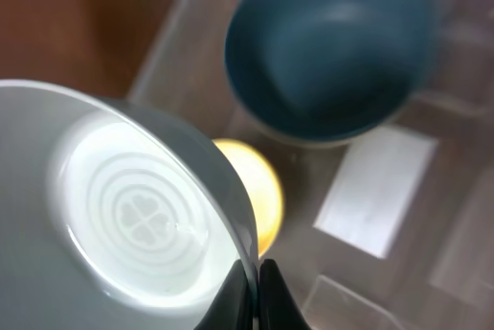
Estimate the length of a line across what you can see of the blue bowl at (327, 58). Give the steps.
Physical size ≈ 15.4 cm
Opposite edges: (227, 70), (425, 70)
Size in the image = 425 − 227 = 198 px
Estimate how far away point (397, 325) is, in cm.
27.9
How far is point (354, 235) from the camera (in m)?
0.299
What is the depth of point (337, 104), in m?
0.298
